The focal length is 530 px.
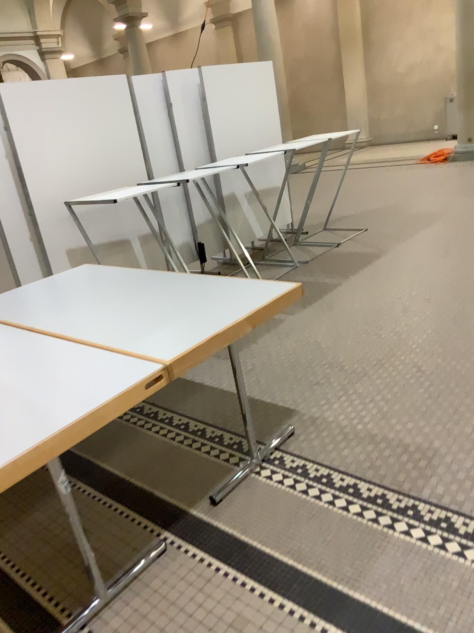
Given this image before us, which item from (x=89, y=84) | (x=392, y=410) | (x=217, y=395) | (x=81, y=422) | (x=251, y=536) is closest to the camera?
(x=81, y=422)

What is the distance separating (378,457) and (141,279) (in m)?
1.47

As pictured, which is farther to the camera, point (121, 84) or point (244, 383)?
point (121, 84)

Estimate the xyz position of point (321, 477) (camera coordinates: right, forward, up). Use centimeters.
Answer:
(36, 222, -71)

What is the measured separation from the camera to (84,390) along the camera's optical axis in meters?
1.72

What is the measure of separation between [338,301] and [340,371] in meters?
1.08

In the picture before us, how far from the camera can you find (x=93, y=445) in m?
2.73

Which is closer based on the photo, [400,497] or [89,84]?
[400,497]

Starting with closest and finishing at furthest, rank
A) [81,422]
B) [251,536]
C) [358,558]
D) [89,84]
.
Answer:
[81,422] → [358,558] → [251,536] → [89,84]

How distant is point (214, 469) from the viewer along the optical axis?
2395mm

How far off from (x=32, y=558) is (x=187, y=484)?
0.67 meters

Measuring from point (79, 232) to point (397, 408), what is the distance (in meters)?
2.75

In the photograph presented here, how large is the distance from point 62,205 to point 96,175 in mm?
450

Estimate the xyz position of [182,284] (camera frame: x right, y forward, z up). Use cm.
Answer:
(-26, 257, 12)

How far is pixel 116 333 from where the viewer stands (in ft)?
6.97

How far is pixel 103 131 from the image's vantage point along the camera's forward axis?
4312 mm

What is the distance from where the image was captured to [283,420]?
2.68 meters

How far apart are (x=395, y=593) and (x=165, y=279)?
5.66 feet

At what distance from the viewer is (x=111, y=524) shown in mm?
2162

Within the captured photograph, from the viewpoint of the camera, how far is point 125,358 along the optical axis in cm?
189

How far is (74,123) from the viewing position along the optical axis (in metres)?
4.06

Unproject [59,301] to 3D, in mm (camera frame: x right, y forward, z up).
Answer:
(-898, 2674, 40)

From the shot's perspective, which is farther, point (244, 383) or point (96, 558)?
point (244, 383)
